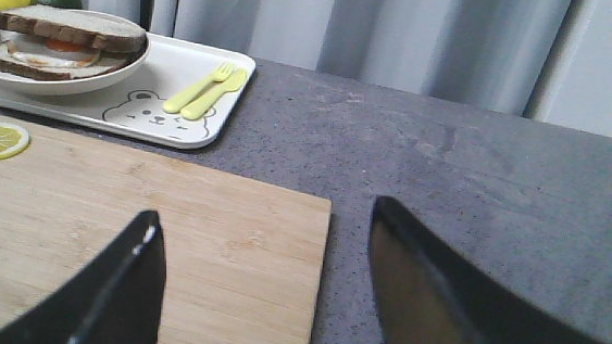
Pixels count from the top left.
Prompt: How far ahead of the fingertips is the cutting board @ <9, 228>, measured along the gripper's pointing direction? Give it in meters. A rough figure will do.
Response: 0.23

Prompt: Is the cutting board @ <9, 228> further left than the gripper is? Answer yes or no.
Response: yes

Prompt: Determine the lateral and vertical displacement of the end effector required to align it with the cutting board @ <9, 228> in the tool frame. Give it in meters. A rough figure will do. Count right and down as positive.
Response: [-0.18, 0.15]

